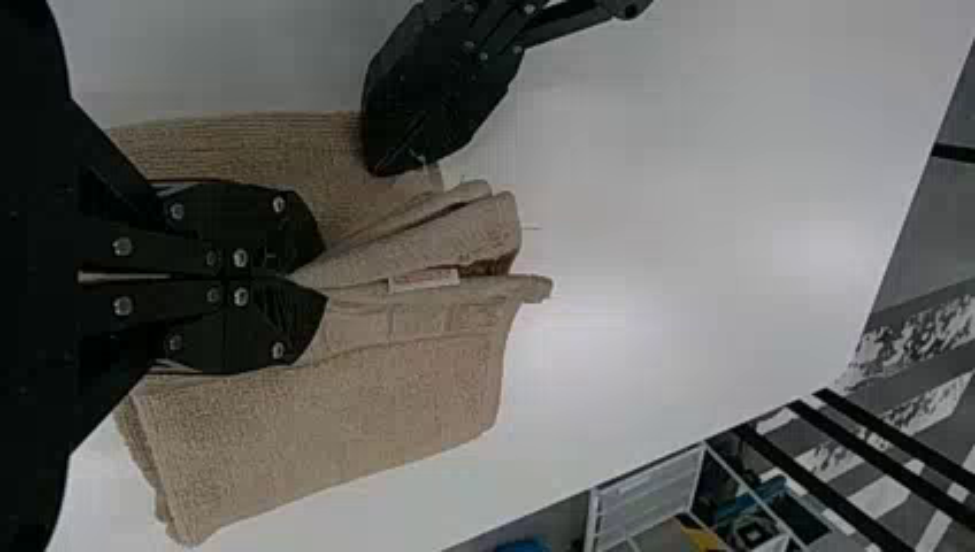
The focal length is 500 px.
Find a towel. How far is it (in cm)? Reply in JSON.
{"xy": [249, 440], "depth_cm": 26.3}
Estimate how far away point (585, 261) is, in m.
0.357
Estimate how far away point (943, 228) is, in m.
2.366
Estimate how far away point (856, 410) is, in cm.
168.3
